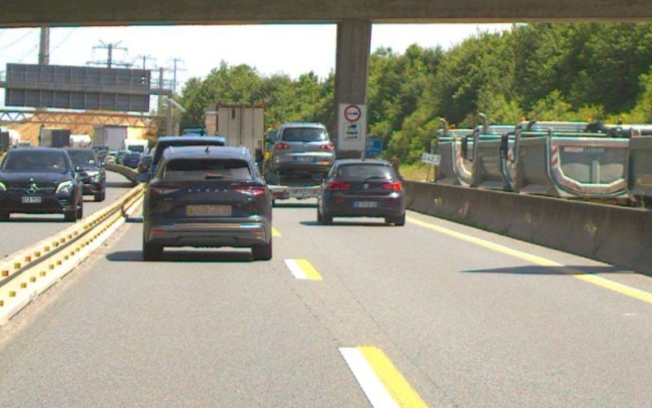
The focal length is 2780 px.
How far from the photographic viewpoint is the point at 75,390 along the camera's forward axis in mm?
17679

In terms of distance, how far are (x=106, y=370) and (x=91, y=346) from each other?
7.99 feet

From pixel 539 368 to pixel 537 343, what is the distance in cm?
241

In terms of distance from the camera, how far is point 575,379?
1909 centimetres

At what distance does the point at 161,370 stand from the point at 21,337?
3.29m

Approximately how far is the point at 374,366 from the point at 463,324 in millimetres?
5123

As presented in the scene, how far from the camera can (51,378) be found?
1837cm

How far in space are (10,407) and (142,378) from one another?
229cm

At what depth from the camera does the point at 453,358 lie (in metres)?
20.7

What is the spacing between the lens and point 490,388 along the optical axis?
18.2 metres

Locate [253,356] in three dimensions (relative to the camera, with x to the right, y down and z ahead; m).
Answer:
(-0.54, 1.12, 20.64)

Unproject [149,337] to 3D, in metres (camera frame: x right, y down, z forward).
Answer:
(-1.45, 1.09, 22.69)

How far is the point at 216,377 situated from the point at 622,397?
2.80 meters

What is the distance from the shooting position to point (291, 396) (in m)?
17.4

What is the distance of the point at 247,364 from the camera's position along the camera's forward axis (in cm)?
1995

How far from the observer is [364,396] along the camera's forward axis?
17.4 meters

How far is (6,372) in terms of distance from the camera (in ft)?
62.0

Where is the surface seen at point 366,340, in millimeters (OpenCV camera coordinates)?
(330, 1104, 22701)
